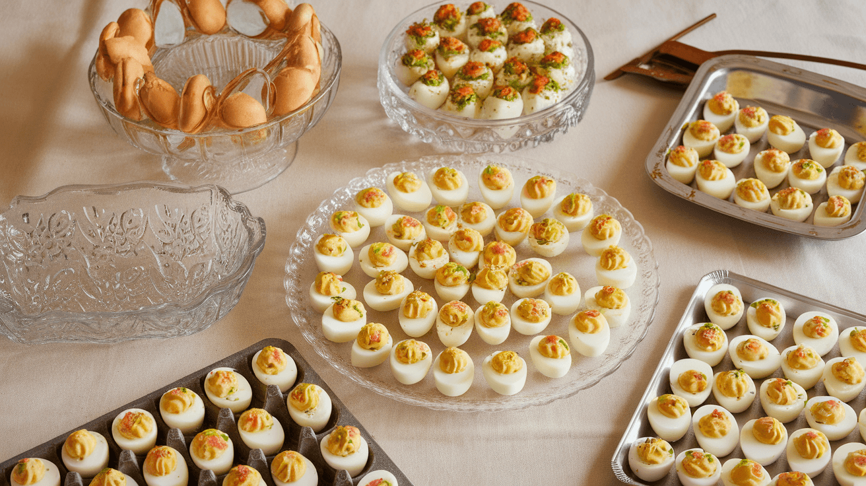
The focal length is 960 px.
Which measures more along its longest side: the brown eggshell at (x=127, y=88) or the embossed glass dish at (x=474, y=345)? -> The embossed glass dish
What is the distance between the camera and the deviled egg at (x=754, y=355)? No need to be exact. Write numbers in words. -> Eighty-six centimetres
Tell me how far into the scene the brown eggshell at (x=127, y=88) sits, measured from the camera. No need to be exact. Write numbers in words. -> Ninety-four centimetres
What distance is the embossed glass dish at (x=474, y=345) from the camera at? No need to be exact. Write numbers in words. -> Eighty-nine centimetres
